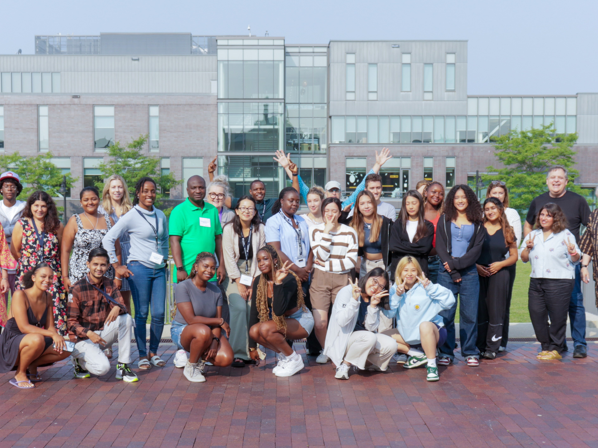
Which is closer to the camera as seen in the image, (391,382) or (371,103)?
(391,382)

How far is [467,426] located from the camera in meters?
4.43

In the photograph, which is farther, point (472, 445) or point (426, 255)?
point (426, 255)

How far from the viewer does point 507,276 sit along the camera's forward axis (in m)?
6.54

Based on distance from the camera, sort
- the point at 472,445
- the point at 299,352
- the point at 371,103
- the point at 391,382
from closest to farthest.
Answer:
the point at 472,445
the point at 391,382
the point at 299,352
the point at 371,103

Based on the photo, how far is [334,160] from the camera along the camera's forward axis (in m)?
42.8

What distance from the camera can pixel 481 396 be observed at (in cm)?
520

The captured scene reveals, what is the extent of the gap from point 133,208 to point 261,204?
181 cm

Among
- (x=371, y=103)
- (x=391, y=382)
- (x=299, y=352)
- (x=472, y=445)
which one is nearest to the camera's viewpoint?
(x=472, y=445)

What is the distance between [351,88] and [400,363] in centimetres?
3818

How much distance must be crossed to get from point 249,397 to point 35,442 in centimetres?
183

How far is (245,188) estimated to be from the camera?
41.9 meters

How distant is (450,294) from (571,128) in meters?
44.6

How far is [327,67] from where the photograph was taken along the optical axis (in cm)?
4305

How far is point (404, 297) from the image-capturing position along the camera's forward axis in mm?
6155

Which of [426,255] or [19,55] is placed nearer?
[426,255]

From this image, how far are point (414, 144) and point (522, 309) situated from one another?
34221 millimetres

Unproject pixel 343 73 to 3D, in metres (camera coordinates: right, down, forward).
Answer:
(3.31, -11.33, 42.49)

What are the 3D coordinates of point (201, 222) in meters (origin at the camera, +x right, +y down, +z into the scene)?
(-1.09, -0.02, 6.25)

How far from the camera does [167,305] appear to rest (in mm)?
9239

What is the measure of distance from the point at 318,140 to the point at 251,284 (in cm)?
3777

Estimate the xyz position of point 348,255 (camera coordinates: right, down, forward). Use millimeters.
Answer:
(546, 353, 6247)

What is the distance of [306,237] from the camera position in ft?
21.1
